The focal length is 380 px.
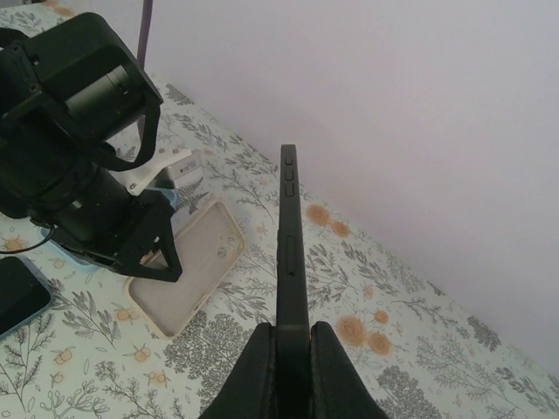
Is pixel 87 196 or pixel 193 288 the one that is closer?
pixel 87 196

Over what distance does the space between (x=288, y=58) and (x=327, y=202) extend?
0.722 ft

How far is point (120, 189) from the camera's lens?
307 millimetres

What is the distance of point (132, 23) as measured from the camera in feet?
2.04

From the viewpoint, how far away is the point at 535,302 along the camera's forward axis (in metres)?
0.49

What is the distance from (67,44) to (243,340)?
0.32m

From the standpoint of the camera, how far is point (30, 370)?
0.34 metres

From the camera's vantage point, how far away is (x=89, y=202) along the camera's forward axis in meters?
0.28

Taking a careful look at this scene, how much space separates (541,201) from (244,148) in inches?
16.27

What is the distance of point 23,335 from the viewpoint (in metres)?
0.35

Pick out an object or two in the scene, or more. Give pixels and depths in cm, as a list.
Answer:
- beige phone case (185, 271): 40.9 cm
- dark phone (289, 236): 11.7 cm

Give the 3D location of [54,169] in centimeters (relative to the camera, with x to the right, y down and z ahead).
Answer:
(-15.3, -2.7, 25.9)

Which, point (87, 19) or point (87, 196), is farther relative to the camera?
point (87, 196)

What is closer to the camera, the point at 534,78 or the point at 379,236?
the point at 534,78

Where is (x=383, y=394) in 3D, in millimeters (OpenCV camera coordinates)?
(122, 217, 433)

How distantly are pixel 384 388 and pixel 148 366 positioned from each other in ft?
0.88

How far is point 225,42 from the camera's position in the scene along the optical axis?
53.9 centimetres

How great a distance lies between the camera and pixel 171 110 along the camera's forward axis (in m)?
0.60
